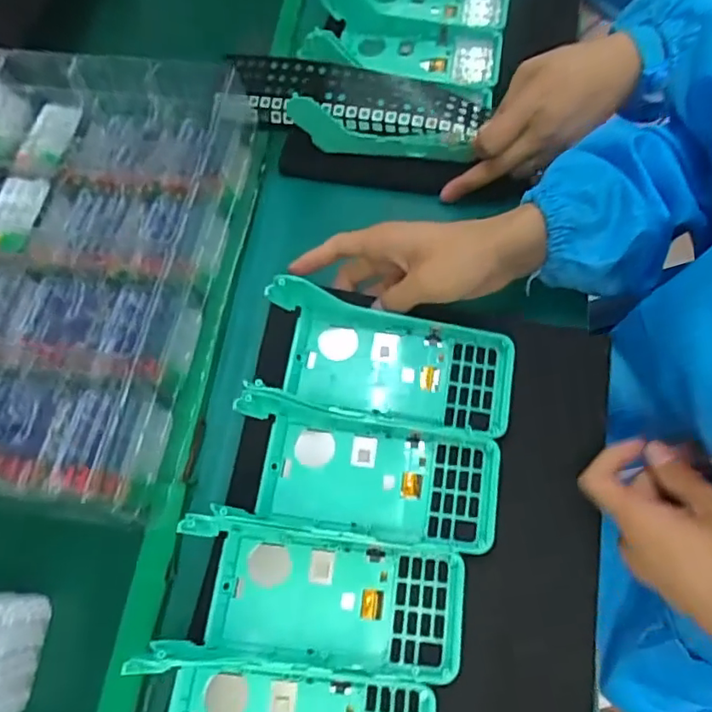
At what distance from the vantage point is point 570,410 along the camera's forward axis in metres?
0.386

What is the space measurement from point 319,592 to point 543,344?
0.738 feet

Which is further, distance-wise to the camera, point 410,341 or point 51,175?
point 51,175

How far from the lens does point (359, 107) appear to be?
47.3 centimetres

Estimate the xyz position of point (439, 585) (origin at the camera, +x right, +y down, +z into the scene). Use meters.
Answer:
(0.053, 0.146, 0.356)

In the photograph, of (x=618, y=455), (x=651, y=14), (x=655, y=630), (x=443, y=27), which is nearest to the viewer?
(x=618, y=455)

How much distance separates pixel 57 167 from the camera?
446 millimetres

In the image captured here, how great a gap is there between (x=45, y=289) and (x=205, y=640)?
27.5cm

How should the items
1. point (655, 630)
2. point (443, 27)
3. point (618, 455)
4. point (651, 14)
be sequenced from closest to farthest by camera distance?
1. point (618, 455)
2. point (655, 630)
3. point (651, 14)
4. point (443, 27)

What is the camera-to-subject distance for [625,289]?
41.3 centimetres

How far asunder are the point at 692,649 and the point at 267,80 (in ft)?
1.821

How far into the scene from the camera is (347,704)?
1.094 ft

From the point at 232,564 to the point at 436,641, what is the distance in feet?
0.451

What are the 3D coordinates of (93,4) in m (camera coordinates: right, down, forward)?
(-0.344, -0.462, 0.759)

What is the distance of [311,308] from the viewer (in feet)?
1.319

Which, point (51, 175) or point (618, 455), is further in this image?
point (51, 175)

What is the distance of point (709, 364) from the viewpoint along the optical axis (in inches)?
12.07

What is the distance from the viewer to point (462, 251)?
362 millimetres

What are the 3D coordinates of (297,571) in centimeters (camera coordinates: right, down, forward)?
(-3.7, 14.0, 36.8)

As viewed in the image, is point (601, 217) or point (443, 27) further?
point (443, 27)

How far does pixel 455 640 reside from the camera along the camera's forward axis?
33.2 cm

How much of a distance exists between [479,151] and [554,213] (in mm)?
105

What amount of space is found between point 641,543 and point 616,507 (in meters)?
0.024
